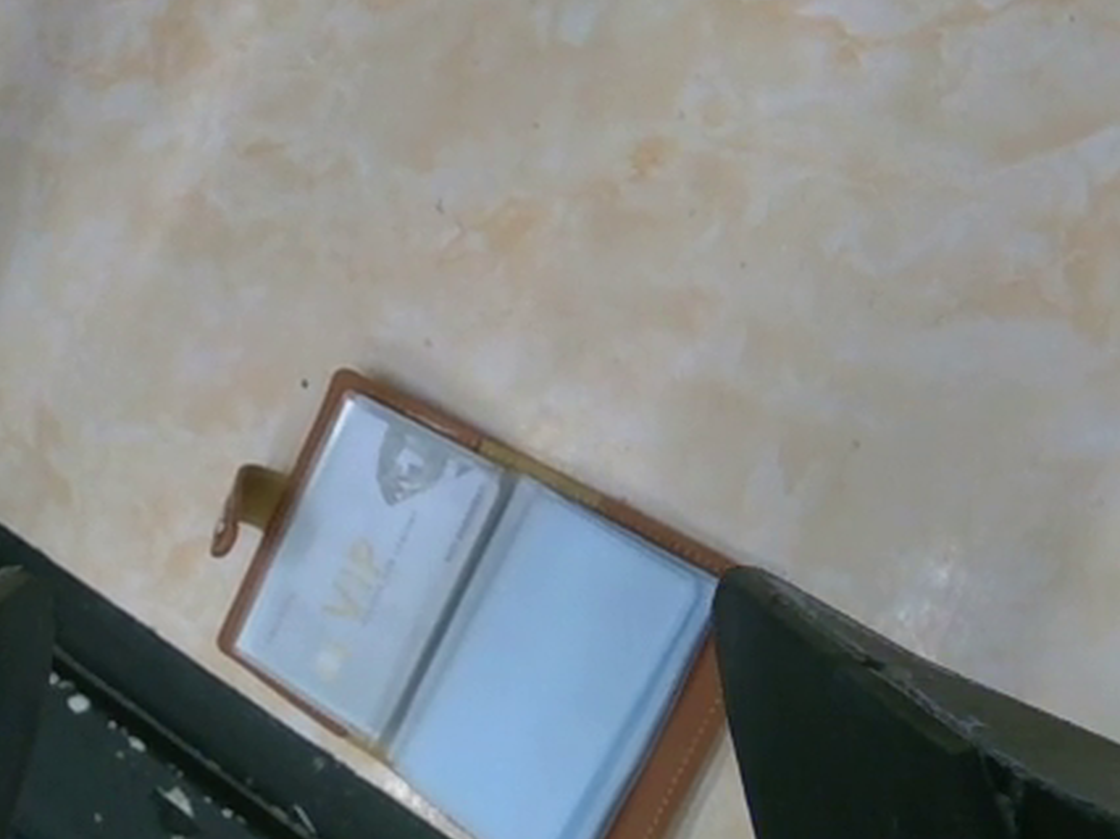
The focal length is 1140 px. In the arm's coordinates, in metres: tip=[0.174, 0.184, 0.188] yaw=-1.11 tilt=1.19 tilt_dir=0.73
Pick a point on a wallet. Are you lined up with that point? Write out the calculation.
Wallet: pixel (469, 616)
Where the gripper would land if lowered straight down: (769, 646)
Offset right in the picture ≈ -0.084 m
Offset up in the picture ≈ 0.010 m
Picture right, in the arm's axes = (cos(yaw), sin(yaw)) = (cos(-1.11), sin(-1.11)) = (0.445, -0.896)
Picture up, in the arm's axes = (-sin(yaw), cos(yaw)) = (0.896, 0.445)
Move = offset right * picture right + offset up * picture up = -0.084 * (0.445, -0.896) + 0.010 * (0.896, 0.445) = (-0.028, 0.080) m
Target = tip + move = (0.174, 0.184) + (-0.028, 0.080) = (0.146, 0.264) m
Length of the move = sqrt((-0.028)^2 + 0.080^2) = 0.085 m
Lined up (within 0.02 m)? 0.085 >= 0.02, so no
